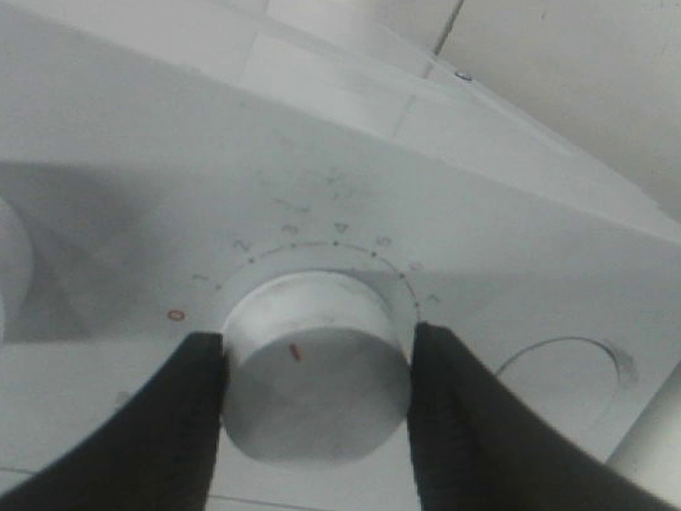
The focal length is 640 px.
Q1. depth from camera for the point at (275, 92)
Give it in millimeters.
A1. 113

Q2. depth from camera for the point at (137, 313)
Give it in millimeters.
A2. 123

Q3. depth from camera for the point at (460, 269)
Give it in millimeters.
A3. 134

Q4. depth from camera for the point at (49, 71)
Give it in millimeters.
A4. 99

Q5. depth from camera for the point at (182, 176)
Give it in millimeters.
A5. 112

